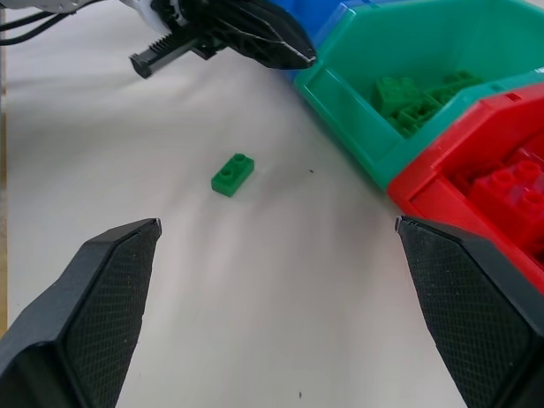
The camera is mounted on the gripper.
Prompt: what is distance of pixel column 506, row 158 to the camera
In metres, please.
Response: 0.196 metres

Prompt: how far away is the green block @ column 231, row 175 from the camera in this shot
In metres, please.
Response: 0.233 metres

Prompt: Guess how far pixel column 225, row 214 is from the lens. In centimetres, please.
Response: 23.1 centimetres

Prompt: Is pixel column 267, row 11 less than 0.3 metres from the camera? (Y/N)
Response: Y

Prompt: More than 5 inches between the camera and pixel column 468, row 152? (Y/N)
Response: Y

